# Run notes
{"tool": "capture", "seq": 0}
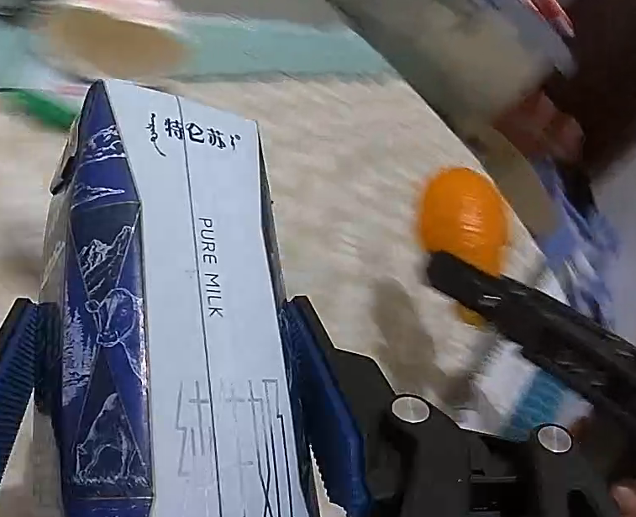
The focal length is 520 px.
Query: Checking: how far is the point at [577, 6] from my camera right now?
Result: about 50.8 in
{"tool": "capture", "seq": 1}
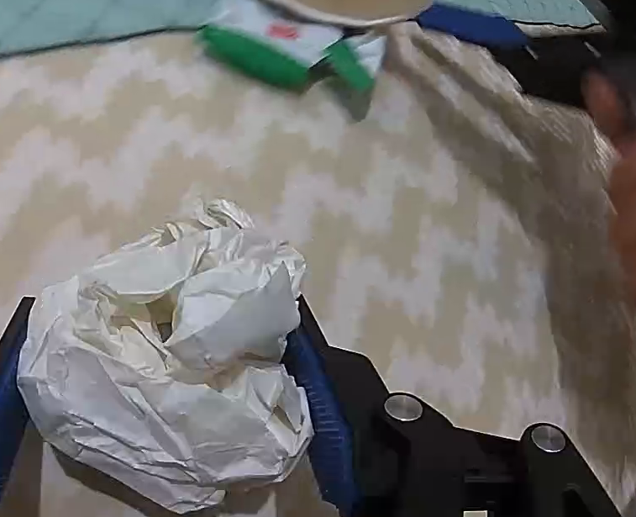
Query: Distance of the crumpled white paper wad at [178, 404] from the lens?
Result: about 3.3 in
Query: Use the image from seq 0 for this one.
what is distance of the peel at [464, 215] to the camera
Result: about 9.8 in
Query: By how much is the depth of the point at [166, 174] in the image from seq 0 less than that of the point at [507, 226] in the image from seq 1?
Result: 4.4 in
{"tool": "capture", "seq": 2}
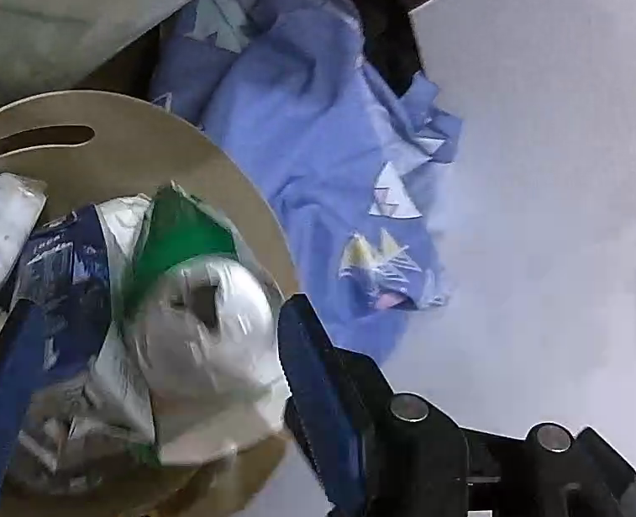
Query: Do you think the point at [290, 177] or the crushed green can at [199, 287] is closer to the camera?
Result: the crushed green can at [199, 287]
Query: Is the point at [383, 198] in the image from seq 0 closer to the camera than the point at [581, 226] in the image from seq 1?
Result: no
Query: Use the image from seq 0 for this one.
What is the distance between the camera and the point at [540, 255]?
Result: about 22.4 in
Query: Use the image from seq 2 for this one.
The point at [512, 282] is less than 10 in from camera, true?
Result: no
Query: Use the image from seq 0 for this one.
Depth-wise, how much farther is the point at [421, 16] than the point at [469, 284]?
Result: about 18.0 in
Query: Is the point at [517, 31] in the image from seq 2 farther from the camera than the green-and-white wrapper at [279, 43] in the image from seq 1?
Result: yes
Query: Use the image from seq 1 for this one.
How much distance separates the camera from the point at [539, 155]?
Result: about 10.1 in
